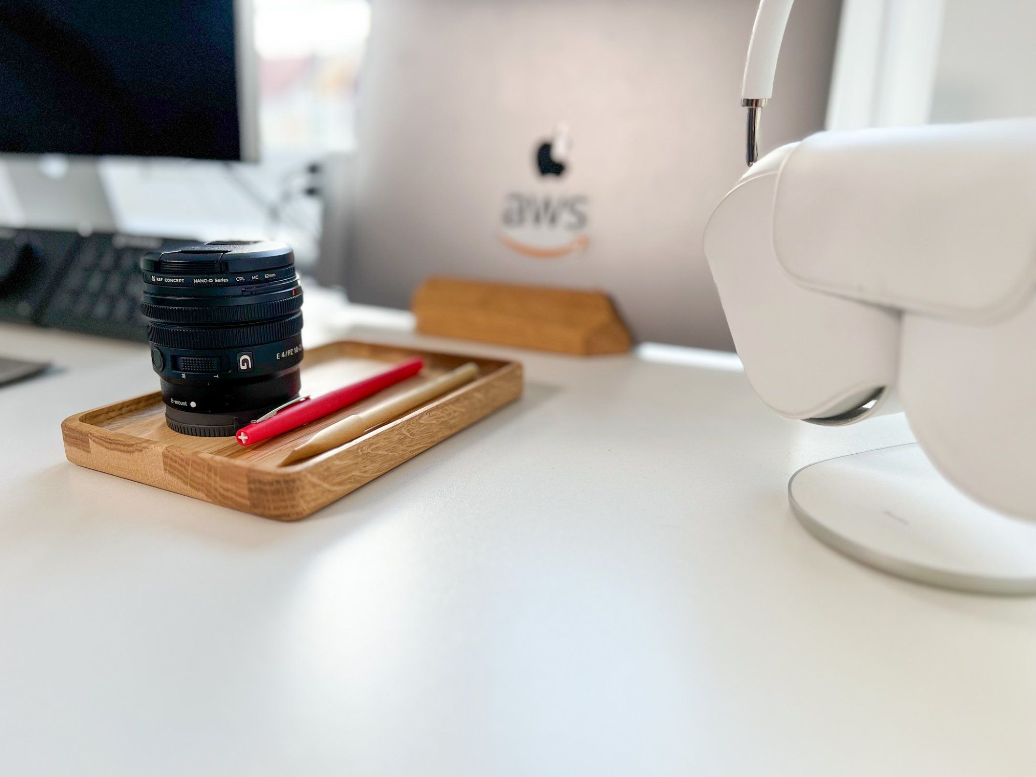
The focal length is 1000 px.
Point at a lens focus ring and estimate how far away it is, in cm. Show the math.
Location: (222, 311)
Opposite edges: (144, 315), (301, 304)
Apparent size = sqrt((301 - 144)^2 + (315 - 304)^2) = 157 px
Actual size: about 6.6 cm
Depth = focal length * actual size / apparent size = 1000 * 6.6 / 157 = 42.0 cm
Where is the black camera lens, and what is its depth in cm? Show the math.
Location: (224, 331)
Opposite edges: (219, 435), (226, 242)
Apparent size = sqrt((226 - 219)^2 + (435 - 242)^2) = 193 px
Actual size: about 8.1 cm
Depth = focal length * actual size / apparent size = 1000 * 8.1 / 193 = 42.0 cm
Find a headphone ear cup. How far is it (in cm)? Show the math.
Location: (793, 316)
Opposite edges: (723, 200), (858, 419)
Apparent size = sqrt((858 - 723)^2 + (419 - 200)^2) = 257 px
Actual size: about 9.7 cm
Depth = focal length * actual size / apparent size = 1000 * 9.7 / 257 = 37.7 cm
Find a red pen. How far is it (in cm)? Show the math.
Location: (322, 403)
Opposite edges: (237, 438), (423, 363)
Apparent size = sqrt((423 - 237)^2 + (438 - 363)^2) = 201 px
Actual size: about 8.9 cm
Depth = focal length * actual size / apparent size = 1000 * 8.9 / 201 = 44.3 cm
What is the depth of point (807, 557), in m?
0.359
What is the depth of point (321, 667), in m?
0.301
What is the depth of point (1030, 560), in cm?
33.8
